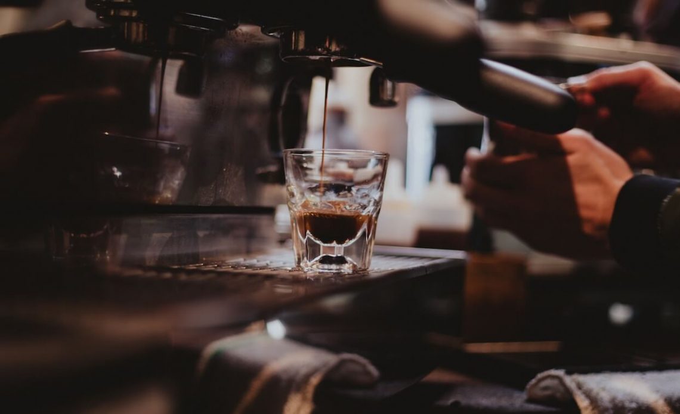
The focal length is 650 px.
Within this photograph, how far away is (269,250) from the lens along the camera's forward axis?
2.46ft

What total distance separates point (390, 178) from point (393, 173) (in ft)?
0.11

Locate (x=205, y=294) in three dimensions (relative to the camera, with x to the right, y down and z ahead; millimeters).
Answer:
(-73, 47, 351)

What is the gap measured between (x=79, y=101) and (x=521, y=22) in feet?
3.64

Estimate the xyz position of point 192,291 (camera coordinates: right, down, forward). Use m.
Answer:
(-0.08, 0.05, 0.36)

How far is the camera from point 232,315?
0.31m

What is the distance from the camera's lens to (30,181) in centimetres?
50

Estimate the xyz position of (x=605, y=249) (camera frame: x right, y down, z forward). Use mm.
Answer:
(362, 58, 888)

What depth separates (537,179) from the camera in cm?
87

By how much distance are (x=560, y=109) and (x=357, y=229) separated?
20 cm

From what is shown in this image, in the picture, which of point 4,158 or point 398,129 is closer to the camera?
point 4,158

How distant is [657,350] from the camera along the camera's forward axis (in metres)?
0.90

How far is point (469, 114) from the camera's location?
1921 millimetres

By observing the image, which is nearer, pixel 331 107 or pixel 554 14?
pixel 554 14

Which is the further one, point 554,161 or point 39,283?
point 554,161

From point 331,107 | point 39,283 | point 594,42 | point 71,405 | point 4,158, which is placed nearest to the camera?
point 71,405

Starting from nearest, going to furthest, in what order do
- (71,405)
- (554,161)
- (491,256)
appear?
(71,405) → (554,161) → (491,256)

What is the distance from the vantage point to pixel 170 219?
1.88 ft

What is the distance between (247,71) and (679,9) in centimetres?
124

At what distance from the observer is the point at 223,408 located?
16.9 inches

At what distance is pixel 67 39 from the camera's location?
527mm

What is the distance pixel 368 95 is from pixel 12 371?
509mm

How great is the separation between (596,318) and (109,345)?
129 centimetres
